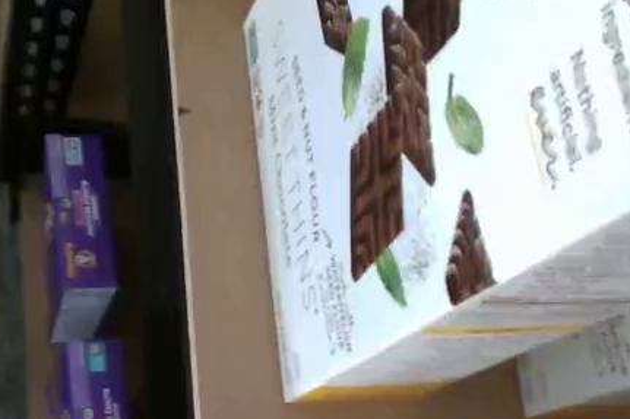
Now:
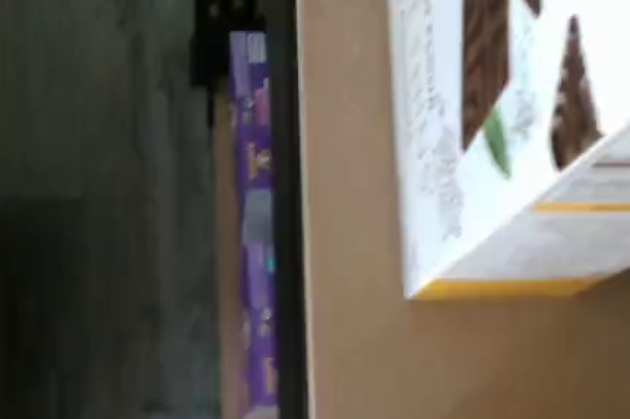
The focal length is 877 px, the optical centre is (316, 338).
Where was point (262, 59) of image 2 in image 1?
[79, 161]
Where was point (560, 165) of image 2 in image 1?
[455, 301]
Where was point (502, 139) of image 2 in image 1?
[397, 275]
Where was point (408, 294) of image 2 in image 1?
[288, 397]
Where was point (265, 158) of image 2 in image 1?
[85, 258]
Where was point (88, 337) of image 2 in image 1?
out of view
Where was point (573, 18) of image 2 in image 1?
[467, 192]
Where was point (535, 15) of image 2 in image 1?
[429, 183]
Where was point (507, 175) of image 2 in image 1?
[403, 305]
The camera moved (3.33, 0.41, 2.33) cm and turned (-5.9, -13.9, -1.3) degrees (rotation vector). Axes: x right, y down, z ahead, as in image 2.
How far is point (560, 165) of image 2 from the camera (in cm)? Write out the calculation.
Match in image 1: (455, 301)
Lens distortion: small
With the camera's turn undone = (455, 301) rotated by (5.9, 13.9, 1.3) degrees = (691, 209)
Disparity in x = 691 - 560 = 131 px
Pixels from centre = 691 - 316 = 375 px
Depth = (focal length · move right - pixels from centre · move ahead) / disparity = (877 · 3.33 - 375 · 2.33) / 131 = (2920.41 - 873.75) / 131 = 2046.66 / 131 = 15.6 cm
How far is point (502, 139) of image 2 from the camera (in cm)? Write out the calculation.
Match in image 1: (397, 275)
Lens distortion: small
With the camera's turn undone = (397, 275) rotated by (5.9, 13.9, 1.3) degrees = (626, 181)
Disparity in x = 626 - 502 = 124 px
Pixels from centre = 626 - 316 = 310 px
Depth = (focal length · move right - pixels from centre · move ahead) / disparity = (877 · 3.33 - 310 · 2.33) / 124 = (2920.41 - 722.3) / 124 = 2198.11 / 124 = 17.7 cm
